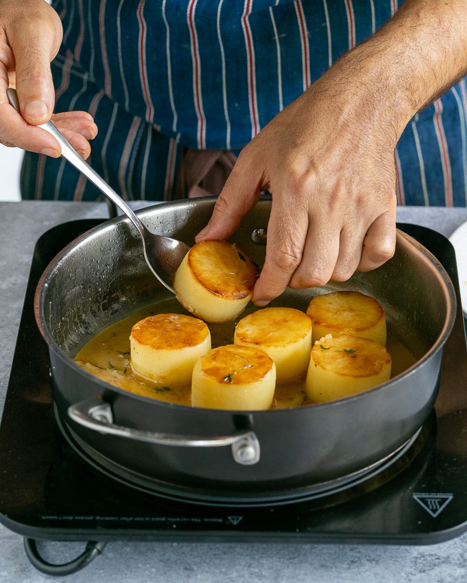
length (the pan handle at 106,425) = 105 mm
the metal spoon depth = 762 mm
